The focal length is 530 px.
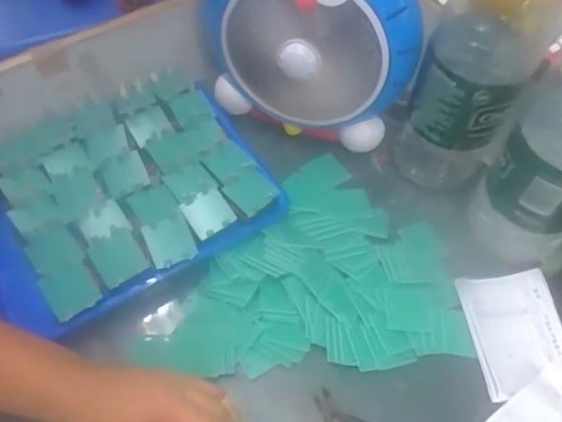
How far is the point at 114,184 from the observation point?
559 mm

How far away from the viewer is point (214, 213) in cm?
56.0

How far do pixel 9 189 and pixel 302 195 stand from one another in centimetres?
31.3

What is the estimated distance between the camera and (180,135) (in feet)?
1.979

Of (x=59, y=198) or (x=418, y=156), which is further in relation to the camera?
(x=418, y=156)

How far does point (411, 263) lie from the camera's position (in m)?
0.583

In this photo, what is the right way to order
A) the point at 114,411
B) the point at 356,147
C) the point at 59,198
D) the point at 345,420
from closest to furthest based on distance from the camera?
the point at 114,411, the point at 345,420, the point at 59,198, the point at 356,147

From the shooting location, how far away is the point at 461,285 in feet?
1.891

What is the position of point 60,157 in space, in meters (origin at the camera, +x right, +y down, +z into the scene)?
(-0.240, -0.058, 0.578)

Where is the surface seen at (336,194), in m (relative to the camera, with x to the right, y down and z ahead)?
(0.066, -0.019, 0.627)

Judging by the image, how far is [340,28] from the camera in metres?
0.559

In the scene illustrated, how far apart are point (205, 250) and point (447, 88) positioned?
0.944ft

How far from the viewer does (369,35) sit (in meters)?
0.565

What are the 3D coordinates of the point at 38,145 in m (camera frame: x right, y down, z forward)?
(-0.266, -0.072, 0.586)

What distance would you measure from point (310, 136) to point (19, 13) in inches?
19.26

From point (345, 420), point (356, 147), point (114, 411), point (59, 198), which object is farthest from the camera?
point (356, 147)

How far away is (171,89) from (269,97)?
0.122m

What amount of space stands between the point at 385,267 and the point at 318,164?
154mm

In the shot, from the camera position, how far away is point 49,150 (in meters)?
0.587

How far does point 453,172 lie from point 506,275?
0.464ft

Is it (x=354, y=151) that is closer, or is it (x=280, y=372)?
(x=280, y=372)

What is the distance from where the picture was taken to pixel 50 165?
568mm

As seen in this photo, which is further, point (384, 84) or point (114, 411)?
point (384, 84)
